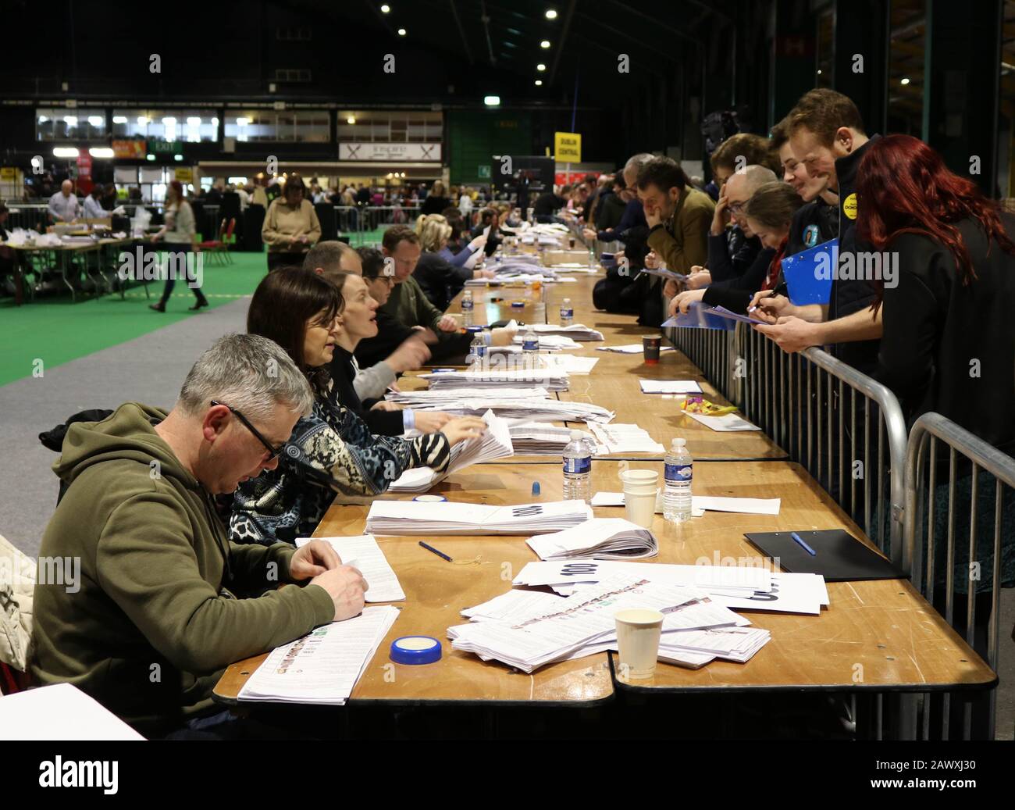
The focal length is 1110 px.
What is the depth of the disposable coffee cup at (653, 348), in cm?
528.9
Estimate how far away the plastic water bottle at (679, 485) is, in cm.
276.0
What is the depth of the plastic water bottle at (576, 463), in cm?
293.0
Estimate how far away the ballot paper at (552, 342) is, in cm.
582.8
